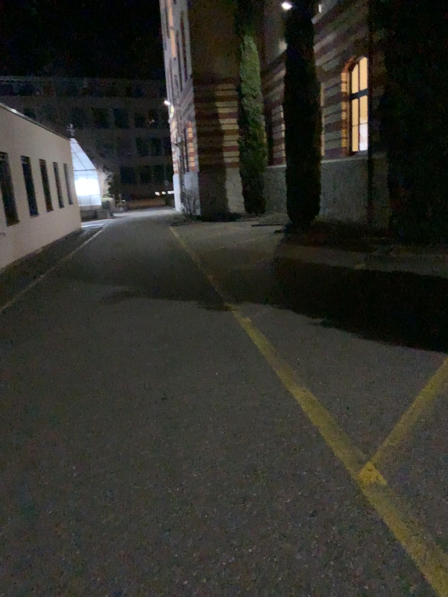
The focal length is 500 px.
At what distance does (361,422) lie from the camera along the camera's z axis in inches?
120

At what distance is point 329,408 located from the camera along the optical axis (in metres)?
3.27

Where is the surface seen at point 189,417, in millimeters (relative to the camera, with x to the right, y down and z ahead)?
(-227, 840, 3320)

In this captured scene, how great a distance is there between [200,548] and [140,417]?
4.49 ft

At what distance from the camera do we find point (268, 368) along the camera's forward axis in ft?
13.3

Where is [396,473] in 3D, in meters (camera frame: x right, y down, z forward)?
(0.87, 0.91, 2.50)

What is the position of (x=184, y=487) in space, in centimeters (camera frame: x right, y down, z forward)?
(-20, 101, 256)

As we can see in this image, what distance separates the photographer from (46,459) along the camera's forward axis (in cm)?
296

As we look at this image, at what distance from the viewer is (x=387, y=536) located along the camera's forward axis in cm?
207

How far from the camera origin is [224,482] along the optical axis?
257 cm

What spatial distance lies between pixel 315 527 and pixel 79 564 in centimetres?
102

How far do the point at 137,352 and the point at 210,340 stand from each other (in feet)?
2.33

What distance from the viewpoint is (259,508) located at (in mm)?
2342

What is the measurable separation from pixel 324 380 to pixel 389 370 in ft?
1.69

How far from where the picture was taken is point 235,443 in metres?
2.94

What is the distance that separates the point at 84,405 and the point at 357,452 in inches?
77.9

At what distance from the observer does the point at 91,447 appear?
3039 mm
